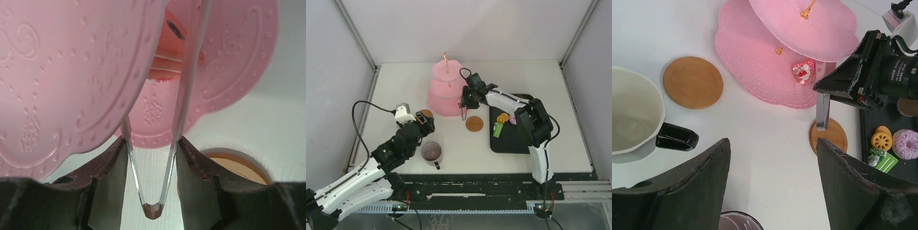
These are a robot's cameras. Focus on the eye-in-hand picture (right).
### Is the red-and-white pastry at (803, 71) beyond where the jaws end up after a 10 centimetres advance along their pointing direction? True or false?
True.

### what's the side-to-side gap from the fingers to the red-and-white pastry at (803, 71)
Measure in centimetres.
5.9 right

